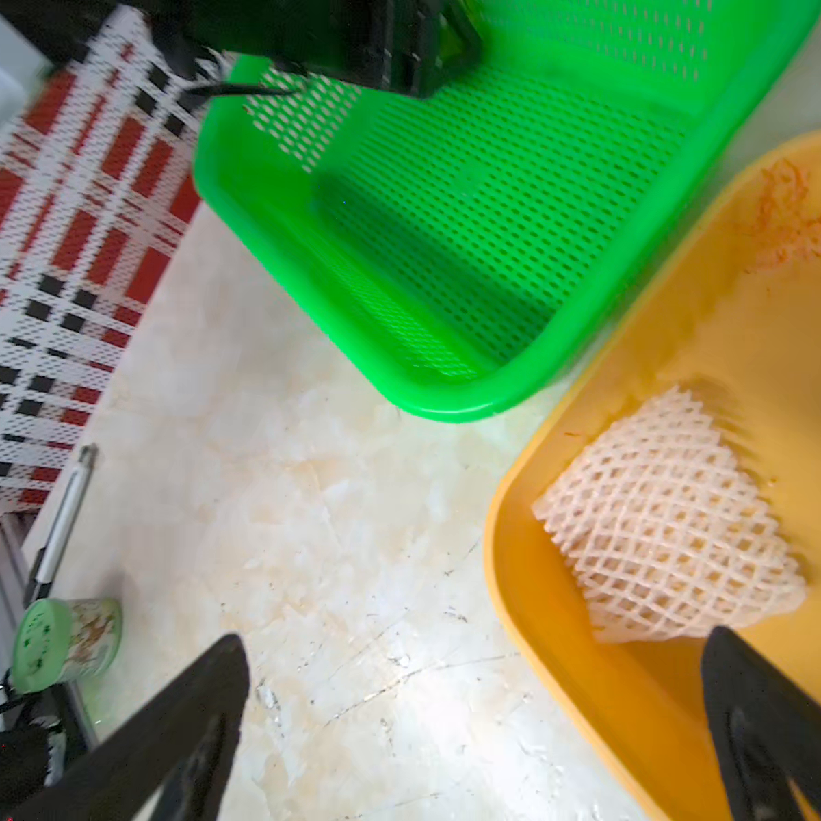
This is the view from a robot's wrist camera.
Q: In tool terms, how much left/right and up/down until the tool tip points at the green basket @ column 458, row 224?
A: 0.8 centimetres to the left and 4.6 centimetres up to line up with the green basket @ column 458, row 224.
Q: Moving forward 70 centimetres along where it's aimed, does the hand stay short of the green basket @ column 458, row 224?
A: no
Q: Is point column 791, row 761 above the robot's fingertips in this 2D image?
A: No.
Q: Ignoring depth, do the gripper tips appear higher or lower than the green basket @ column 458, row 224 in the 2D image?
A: The gripper tips are lower in the 2D image.
